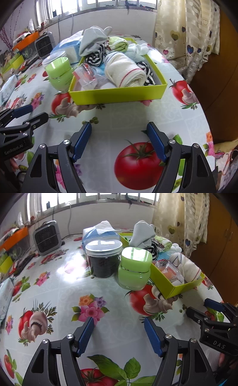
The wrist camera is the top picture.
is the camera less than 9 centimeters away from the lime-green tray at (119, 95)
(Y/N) N
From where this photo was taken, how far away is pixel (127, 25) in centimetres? ~48.1 centimeters
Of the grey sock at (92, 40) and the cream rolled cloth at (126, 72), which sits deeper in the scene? The grey sock
